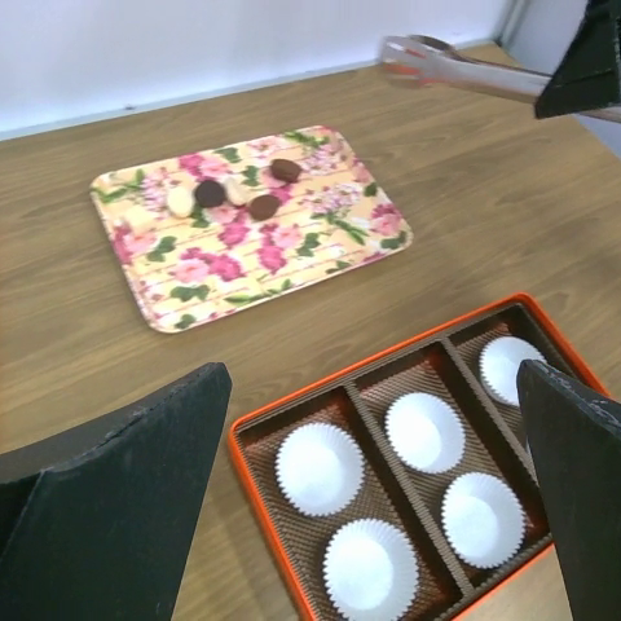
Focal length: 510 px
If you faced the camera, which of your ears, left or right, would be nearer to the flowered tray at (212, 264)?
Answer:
Right
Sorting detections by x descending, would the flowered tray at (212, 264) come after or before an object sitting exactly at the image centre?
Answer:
After
